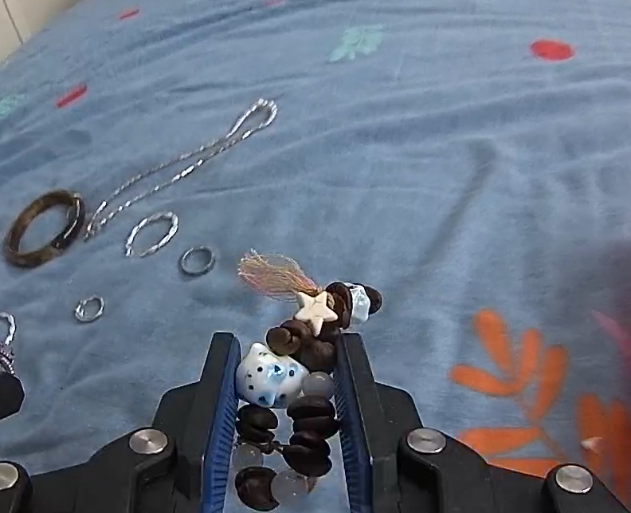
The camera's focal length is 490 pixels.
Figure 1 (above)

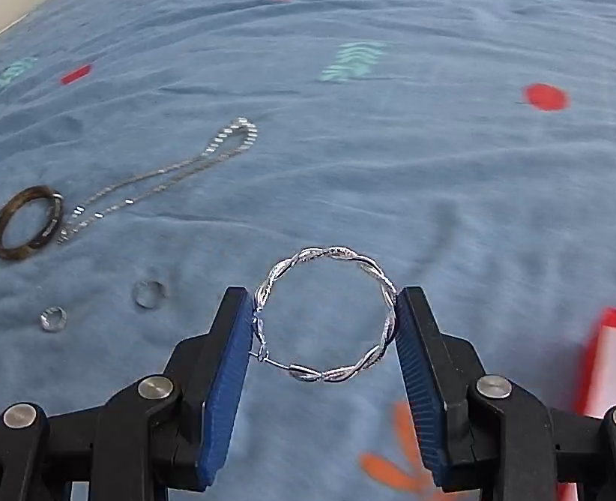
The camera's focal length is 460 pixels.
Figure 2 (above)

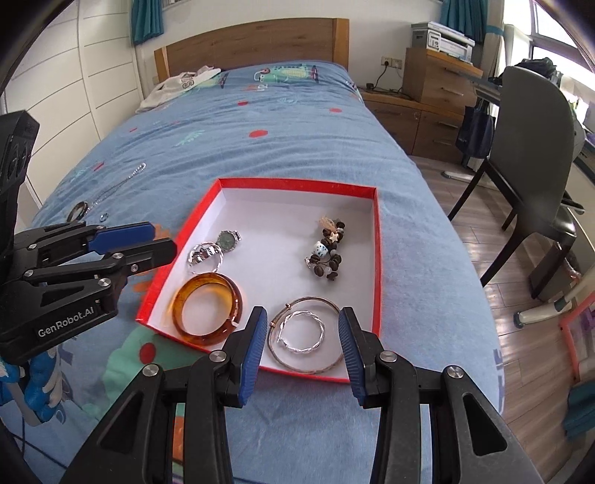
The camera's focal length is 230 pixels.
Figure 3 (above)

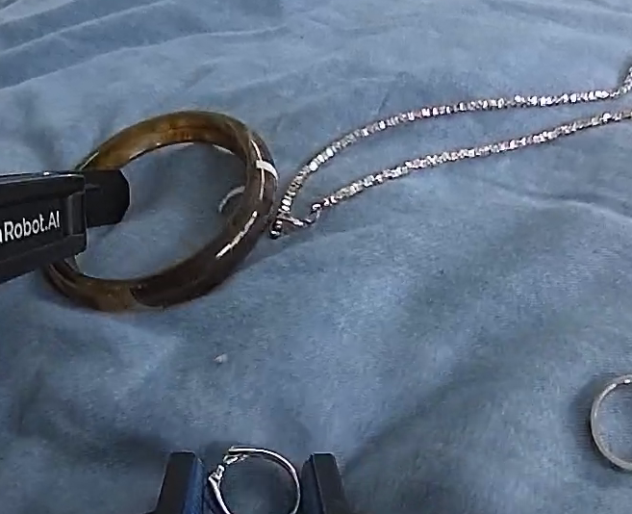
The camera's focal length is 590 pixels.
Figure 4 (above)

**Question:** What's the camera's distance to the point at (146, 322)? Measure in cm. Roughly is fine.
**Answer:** 15 centimetres

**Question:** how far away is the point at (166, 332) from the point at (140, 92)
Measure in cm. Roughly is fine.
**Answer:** 13 centimetres

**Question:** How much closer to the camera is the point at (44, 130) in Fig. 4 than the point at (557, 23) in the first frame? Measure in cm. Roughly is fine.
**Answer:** 22 centimetres

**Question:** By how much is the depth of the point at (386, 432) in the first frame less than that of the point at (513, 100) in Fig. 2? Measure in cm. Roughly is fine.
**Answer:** 29 centimetres

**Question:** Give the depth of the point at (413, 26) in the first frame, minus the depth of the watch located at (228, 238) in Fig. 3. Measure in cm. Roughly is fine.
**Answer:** 24 centimetres

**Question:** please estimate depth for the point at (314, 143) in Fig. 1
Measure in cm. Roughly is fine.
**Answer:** 35 centimetres

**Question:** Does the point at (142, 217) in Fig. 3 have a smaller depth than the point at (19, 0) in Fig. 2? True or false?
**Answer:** True

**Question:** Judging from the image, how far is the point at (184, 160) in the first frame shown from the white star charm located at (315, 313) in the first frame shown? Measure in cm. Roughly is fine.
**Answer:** 28 centimetres

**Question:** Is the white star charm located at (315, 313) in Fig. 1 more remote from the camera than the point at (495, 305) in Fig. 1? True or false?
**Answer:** False

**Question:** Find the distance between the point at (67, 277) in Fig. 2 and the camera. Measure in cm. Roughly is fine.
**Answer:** 30 centimetres

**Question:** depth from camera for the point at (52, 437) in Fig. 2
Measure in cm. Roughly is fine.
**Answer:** 7 centimetres

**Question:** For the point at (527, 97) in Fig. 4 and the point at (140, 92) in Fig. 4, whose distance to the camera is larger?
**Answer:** The point at (140, 92) in Fig. 4

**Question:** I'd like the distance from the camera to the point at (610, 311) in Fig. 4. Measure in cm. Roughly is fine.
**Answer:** 13 centimetres

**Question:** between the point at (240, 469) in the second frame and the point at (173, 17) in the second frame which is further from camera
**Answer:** The point at (173, 17) in the second frame

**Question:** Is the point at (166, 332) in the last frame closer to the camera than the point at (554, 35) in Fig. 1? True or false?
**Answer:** True

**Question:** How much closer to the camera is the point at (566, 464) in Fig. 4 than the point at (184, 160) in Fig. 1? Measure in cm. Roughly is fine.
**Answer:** 26 centimetres

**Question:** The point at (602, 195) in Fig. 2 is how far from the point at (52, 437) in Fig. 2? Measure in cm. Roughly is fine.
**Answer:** 34 centimetres

